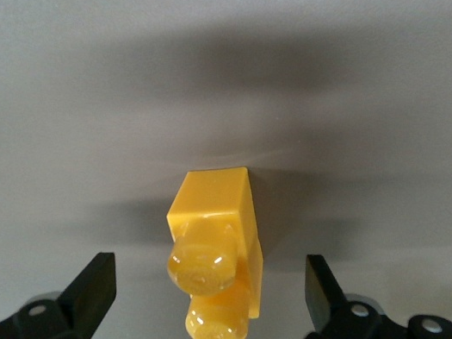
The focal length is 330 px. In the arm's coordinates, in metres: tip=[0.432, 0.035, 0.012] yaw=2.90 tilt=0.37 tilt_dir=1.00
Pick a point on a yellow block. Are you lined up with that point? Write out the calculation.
Yellow block: pixel (215, 260)
Going straight down, the gripper lands at: (211, 262)
Error right in the image ~ 0.008 m
Error up in the image ~ 0.030 m
Image right, in the arm's axes = (cos(yaw), sin(yaw)) = (cos(2.90), sin(2.90)) = (-0.971, 0.239)
Image up, in the arm's axes = (-sin(yaw), cos(yaw)) = (-0.239, -0.971)
Move = error right * image right + error up * image up = 0.008 * (-0.971, 0.239) + 0.030 * (-0.239, -0.971) = (-0.015, -0.027) m
Goal = tip + move = (0.432, 0.035) + (-0.015, -0.027) = (0.417, 0.008) m
Length of the move = sqrt((-0.015)**2 + (-0.027)**2) = 0.031 m
Lined up (within 0.02 m)? 0.031 >= 0.02, so no
